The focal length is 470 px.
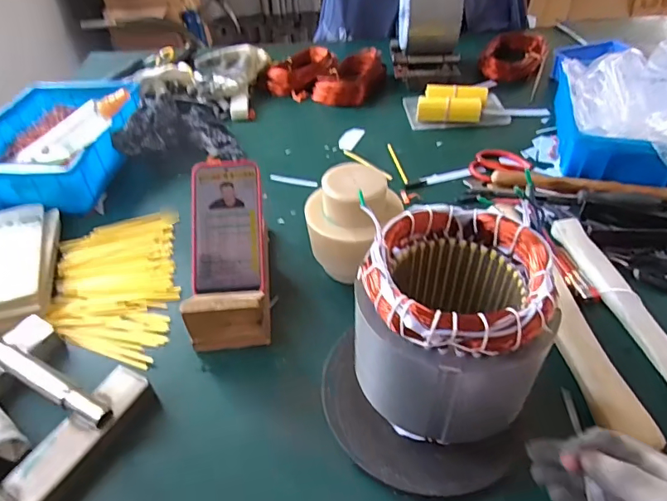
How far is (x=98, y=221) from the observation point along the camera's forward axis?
0.692 m

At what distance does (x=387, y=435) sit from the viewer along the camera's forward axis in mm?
418

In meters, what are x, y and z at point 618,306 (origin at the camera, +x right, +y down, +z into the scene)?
(0.312, 0.061, 0.508)

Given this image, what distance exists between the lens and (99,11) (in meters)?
1.607

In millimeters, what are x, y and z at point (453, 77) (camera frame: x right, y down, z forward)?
(240, -345, 928)

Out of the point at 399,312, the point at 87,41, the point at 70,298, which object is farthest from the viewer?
the point at 87,41

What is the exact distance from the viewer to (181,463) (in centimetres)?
43.0

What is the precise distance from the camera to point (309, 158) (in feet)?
2.539

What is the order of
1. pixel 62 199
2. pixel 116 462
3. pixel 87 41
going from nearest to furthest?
1. pixel 116 462
2. pixel 62 199
3. pixel 87 41

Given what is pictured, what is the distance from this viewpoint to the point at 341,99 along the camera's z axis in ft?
3.026

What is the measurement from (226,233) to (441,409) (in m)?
0.313

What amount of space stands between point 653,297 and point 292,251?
0.427m

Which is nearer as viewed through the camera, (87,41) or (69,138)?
(69,138)

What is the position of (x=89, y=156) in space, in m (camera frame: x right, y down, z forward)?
(-0.352, -0.135, 0.670)

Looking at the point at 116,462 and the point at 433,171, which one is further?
the point at 433,171

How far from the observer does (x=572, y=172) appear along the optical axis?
69.1 centimetres

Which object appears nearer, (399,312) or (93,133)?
(399,312)

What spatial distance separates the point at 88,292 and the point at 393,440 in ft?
1.295

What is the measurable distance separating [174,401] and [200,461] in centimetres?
6.6

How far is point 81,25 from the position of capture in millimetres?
1603

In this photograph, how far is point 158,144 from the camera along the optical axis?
0.752 m

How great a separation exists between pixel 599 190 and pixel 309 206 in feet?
1.367

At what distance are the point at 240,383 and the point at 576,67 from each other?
70.2cm
